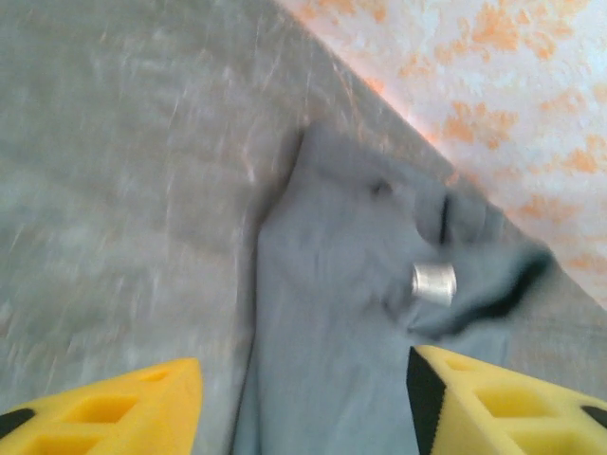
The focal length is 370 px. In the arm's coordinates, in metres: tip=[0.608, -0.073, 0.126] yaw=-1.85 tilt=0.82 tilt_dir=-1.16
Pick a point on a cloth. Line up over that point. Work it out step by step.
Cloth: pixel (357, 217)
Where the gripper would land: (164, 310)
Offset right in the image ≈ 0.127 m
Offset up in the image ≈ 0.047 m
Image right, in the arm's axes = (cos(yaw), sin(yaw)) = (cos(-1.85), sin(-1.85)) = (-0.276, -0.961)
Image up, in the arm's axes = (-sin(yaw), cos(yaw)) = (0.961, -0.276)
Move = offset right * image right + offset up * image up = 0.127 * (-0.276, -0.961) + 0.047 * (0.961, -0.276) = (0.010, -0.135) m
Target = tip + move = (0.608, -0.073) + (0.010, -0.135) = (0.618, -0.208) m
Distance to move = sqrt(0.010^2 + (-0.135)^2) = 0.135 m
Lined up to begin with (within 0.02 m)? 0.135 >= 0.02, so no
